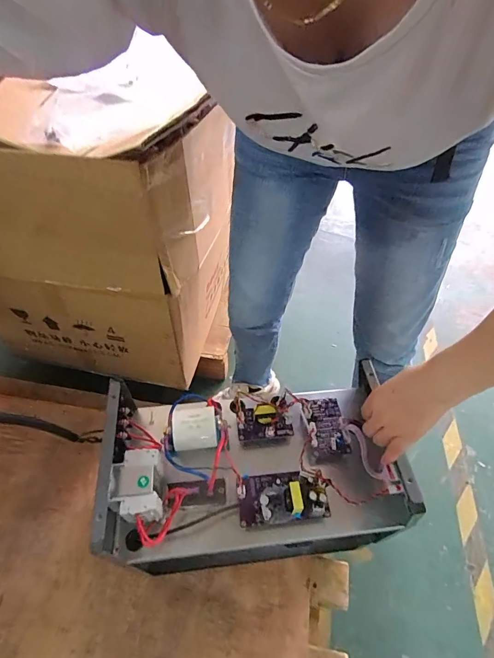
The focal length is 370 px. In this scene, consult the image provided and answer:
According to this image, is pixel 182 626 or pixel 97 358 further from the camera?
pixel 97 358

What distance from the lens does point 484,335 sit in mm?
359

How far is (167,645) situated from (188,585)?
3.41 inches

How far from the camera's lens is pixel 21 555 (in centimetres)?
67.7

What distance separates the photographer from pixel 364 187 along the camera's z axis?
0.543 metres

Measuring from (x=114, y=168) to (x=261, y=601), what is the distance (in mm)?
794

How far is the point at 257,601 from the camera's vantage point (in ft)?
2.114

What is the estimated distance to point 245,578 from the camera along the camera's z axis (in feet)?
2.192

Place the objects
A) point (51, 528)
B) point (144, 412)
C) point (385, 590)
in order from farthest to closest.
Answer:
1. point (385, 590)
2. point (51, 528)
3. point (144, 412)

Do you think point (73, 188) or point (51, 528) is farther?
point (51, 528)

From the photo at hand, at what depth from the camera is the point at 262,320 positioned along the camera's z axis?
2.264 ft

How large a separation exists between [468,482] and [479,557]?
0.534ft

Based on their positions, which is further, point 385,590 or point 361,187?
point 385,590

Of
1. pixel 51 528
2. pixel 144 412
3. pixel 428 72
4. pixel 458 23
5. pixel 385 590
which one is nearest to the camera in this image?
pixel 458 23

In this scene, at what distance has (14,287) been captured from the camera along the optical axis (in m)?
0.712

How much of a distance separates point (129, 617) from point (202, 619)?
4.89 inches

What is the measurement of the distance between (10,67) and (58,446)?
77.9cm

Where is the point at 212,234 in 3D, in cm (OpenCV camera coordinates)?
(-7.4, -20.1, 77.9)

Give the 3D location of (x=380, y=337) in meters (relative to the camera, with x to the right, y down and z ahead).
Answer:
(0.234, 0.016, 0.642)

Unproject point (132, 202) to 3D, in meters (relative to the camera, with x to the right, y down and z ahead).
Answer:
(-0.206, -0.228, 0.659)

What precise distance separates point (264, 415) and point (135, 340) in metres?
0.384

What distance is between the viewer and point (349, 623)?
75.4 centimetres

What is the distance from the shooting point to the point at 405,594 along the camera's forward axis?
766mm
